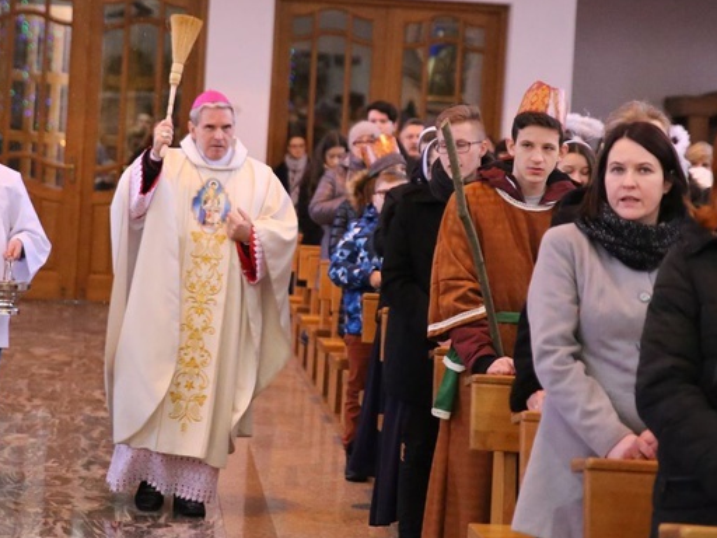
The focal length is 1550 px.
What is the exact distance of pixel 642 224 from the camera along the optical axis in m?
3.38

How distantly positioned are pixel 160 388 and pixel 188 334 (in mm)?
277

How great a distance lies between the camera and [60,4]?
1398 cm

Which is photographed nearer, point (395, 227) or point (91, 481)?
point (395, 227)

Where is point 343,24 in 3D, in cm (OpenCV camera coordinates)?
(-14, -226, 1431)

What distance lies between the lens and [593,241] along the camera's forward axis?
3.40 meters

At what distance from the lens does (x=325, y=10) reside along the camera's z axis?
14.3 m

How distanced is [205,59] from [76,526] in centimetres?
880

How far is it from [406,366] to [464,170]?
687mm

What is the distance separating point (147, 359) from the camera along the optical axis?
6095 mm

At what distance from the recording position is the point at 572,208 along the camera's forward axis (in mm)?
3777

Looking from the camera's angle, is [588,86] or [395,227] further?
[588,86]

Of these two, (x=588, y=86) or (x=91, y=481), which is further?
(x=588, y=86)

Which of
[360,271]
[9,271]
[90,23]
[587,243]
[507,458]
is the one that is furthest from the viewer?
[90,23]

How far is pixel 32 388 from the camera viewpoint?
8874 millimetres

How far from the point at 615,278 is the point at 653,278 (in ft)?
0.27

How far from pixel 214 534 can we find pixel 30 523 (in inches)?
27.0

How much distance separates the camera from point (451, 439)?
4619 millimetres

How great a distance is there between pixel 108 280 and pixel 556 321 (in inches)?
437

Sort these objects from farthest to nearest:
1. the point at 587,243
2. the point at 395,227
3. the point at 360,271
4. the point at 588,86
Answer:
the point at 588,86 → the point at 360,271 → the point at 395,227 → the point at 587,243

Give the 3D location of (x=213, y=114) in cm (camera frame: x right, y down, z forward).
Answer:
(-58, -62, 621)

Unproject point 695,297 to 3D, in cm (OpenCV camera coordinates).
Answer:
(60, 5, 272)

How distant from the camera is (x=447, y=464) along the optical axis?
4643 millimetres
